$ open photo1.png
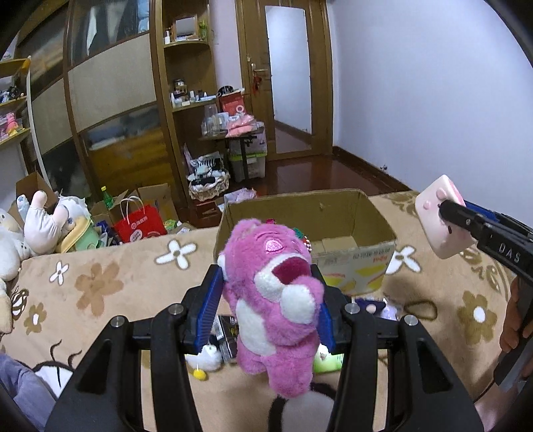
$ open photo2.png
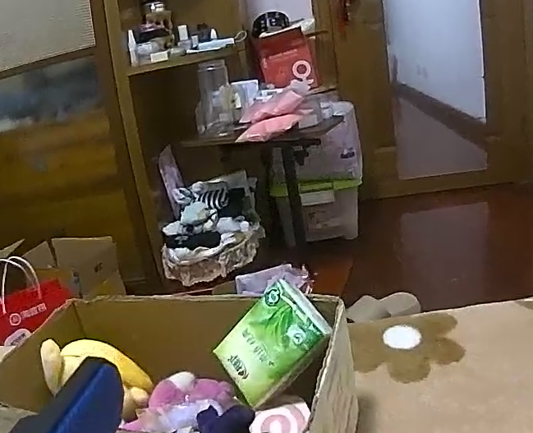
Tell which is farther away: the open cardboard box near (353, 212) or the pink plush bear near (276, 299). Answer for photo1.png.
open cardboard box
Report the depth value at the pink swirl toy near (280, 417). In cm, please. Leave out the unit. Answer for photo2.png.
31.7
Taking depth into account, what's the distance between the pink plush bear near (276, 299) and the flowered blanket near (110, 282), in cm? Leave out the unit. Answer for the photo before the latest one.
43.4
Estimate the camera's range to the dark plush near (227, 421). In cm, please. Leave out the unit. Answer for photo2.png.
27.2
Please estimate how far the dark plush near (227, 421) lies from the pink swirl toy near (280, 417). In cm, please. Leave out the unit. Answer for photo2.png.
5.7
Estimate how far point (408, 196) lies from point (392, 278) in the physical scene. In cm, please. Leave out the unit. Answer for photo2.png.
70.1
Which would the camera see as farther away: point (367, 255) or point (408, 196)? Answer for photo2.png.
point (408, 196)
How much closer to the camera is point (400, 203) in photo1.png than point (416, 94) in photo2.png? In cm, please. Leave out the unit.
146.7
